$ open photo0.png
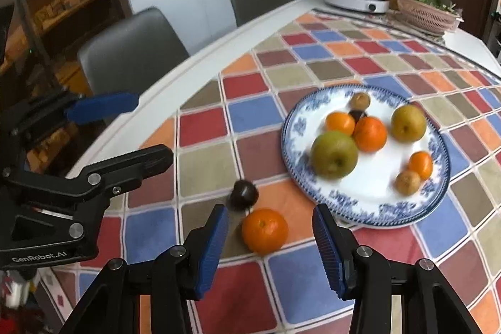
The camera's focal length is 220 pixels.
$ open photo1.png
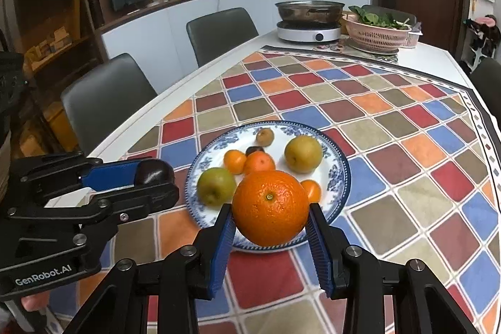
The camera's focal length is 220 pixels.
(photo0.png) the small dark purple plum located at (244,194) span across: 2.6 centimeters
